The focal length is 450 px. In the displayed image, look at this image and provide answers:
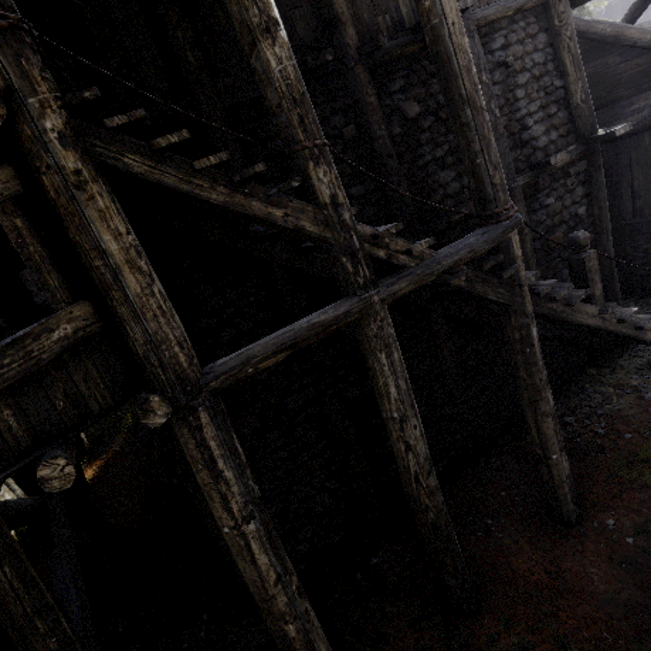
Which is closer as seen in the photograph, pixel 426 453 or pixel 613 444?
pixel 426 453

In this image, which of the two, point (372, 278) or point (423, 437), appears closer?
point (372, 278)

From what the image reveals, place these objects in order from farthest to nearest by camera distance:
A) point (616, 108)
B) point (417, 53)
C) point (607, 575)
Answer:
1. point (616, 108)
2. point (417, 53)
3. point (607, 575)

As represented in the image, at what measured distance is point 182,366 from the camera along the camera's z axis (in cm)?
431

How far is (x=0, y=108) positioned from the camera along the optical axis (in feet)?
11.6

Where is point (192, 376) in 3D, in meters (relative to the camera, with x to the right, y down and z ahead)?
(-1.33, 0.53, 4.36)

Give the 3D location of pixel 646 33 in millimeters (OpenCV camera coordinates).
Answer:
(7090, -6406, 11612)

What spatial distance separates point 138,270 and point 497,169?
458 cm

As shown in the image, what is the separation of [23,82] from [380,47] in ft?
18.2

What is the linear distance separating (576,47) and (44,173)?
396 inches

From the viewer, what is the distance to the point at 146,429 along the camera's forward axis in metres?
13.0

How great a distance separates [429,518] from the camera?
237 inches

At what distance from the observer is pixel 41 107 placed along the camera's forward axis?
12.2 ft

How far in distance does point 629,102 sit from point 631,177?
1754 mm

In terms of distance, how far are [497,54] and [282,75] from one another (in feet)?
19.8

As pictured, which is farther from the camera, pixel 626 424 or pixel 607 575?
pixel 626 424

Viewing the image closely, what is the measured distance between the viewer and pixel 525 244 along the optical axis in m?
9.49

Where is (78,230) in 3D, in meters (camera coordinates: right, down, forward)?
(-2.15, -0.80, 3.89)

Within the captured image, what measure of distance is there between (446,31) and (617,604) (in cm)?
764

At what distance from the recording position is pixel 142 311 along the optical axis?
4120 mm

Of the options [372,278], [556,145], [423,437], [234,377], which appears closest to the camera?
[234,377]

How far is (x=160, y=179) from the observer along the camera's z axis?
4.28 meters

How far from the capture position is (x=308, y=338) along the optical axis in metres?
4.97
